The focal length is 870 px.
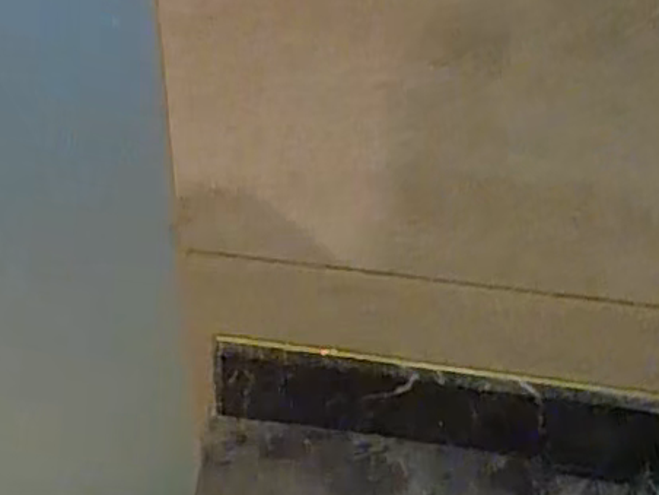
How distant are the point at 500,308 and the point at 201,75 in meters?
0.298

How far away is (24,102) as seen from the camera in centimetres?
61.8

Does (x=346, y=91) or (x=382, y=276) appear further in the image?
(x=382, y=276)

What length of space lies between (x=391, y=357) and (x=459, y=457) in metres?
0.132

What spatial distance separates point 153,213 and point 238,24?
0.176 m

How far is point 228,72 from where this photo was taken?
623mm

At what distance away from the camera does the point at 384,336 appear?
0.732 metres

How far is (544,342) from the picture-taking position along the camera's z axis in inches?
28.82

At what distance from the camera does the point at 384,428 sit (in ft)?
2.639

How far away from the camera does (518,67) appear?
0.576 metres

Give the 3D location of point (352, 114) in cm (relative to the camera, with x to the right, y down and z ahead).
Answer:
(1.6, -9.4, 62.2)

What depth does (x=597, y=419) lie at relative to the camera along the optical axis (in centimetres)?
78.0

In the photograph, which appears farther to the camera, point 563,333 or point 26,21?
point 563,333

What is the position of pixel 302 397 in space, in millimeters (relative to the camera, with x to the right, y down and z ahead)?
(-25, 136, 790)

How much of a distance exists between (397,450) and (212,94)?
1.215 feet

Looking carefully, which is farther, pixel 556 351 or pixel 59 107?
pixel 556 351

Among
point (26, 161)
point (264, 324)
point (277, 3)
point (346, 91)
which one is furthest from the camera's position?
point (264, 324)

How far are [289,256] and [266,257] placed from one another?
0.019 metres

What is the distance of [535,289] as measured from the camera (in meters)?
0.689

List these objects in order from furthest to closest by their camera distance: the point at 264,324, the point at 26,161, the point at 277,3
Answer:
the point at 264,324
the point at 26,161
the point at 277,3

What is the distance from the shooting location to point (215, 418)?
818 mm

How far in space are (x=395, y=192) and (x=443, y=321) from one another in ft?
0.394

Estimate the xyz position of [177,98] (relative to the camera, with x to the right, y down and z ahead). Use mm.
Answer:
(-117, -114, 674)
